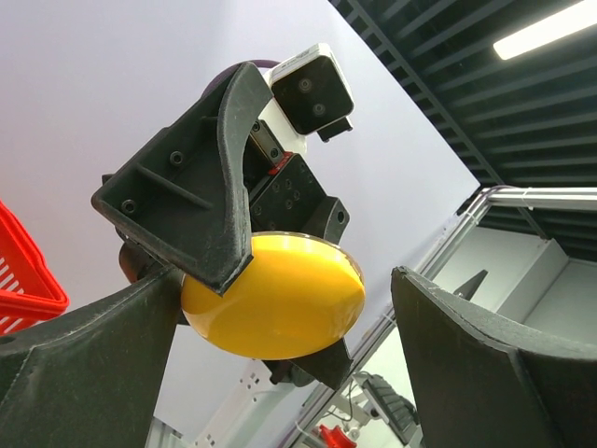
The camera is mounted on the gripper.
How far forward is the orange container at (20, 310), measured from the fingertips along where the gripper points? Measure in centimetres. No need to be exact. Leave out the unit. 10
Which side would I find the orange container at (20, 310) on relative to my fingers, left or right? left
